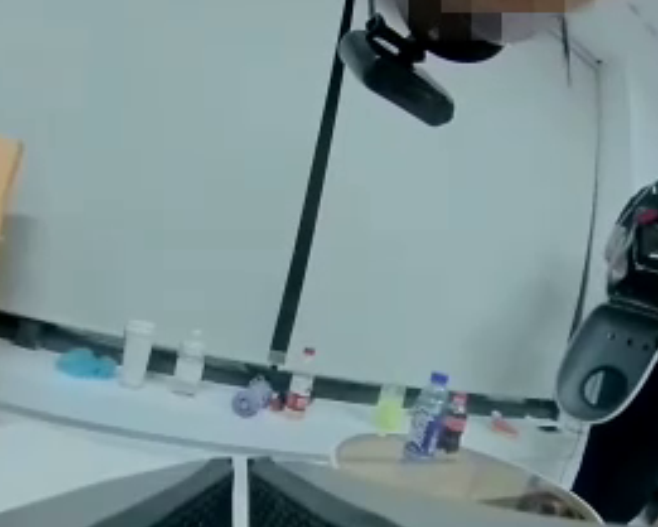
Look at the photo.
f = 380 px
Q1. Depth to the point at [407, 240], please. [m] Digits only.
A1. 1.483

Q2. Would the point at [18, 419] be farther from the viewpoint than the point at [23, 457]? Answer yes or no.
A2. yes

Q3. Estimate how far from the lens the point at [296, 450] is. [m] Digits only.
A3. 1.047

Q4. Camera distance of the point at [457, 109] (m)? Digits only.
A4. 1.606

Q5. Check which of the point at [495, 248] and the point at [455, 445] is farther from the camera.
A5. point at [495, 248]

